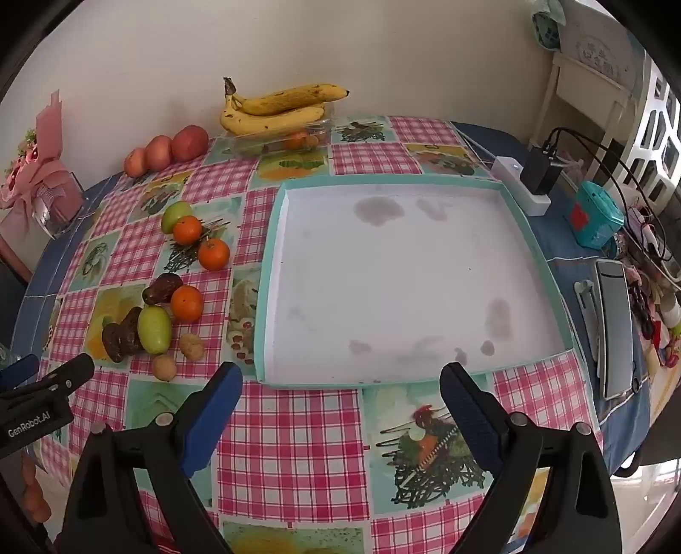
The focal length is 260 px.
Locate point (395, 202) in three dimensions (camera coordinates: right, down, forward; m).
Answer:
(0.068, -0.110, 0.301)

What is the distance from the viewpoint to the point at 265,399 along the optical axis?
0.201m

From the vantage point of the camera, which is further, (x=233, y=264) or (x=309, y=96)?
(x=309, y=96)

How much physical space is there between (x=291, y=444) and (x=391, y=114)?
0.583 metres

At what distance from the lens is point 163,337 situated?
0.206m

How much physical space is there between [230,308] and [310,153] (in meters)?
0.278

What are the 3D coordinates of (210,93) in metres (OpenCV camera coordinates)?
(-0.266, -0.410, 0.372)

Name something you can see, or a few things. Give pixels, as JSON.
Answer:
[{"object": "teal box", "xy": [594, 215]}]

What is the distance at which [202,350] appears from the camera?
0.213m

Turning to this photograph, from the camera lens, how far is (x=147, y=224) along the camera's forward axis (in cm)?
32.3

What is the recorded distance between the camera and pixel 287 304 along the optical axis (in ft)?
0.788

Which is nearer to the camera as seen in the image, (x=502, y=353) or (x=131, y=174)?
(x=502, y=353)

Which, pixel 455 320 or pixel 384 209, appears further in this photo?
pixel 384 209

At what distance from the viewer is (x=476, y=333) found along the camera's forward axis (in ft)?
0.711

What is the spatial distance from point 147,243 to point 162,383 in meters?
0.219

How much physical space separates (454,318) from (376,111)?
459 mm

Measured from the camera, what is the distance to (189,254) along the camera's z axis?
285 mm

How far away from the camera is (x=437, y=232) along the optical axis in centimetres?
27.4
